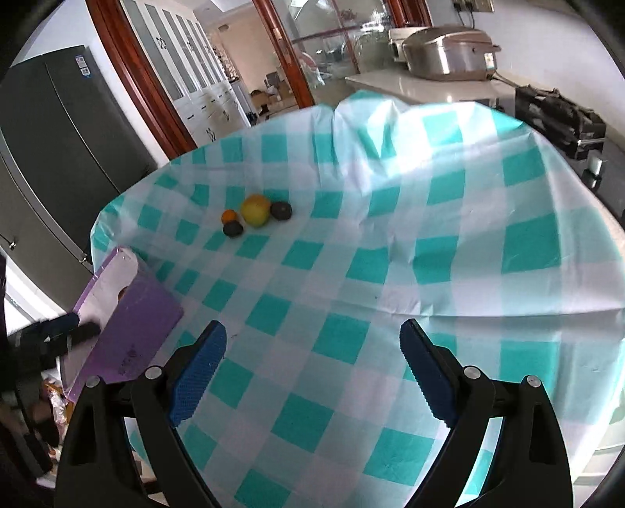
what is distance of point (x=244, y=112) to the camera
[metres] Depth: 3.165 metres.
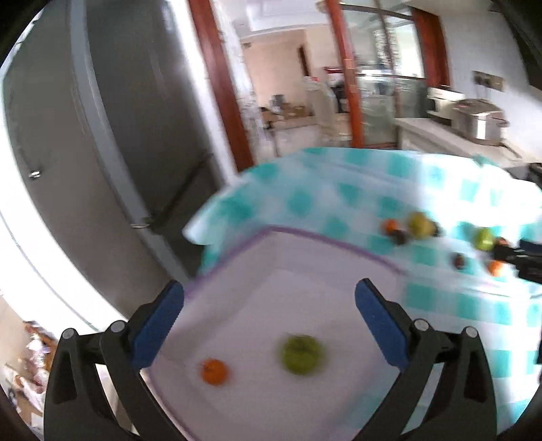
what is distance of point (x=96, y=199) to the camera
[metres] Depth: 0.449 metres.
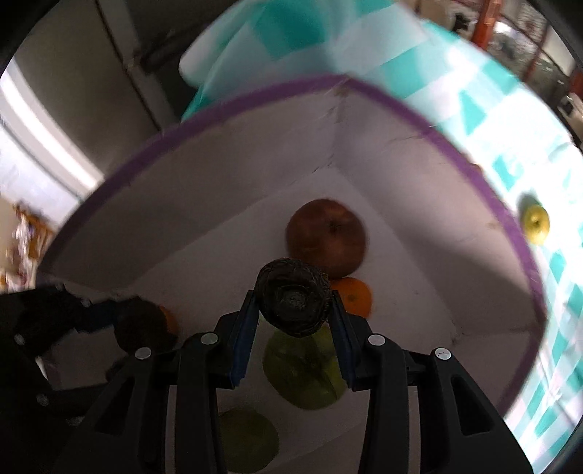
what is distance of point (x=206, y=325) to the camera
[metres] Depth: 0.181 metres.
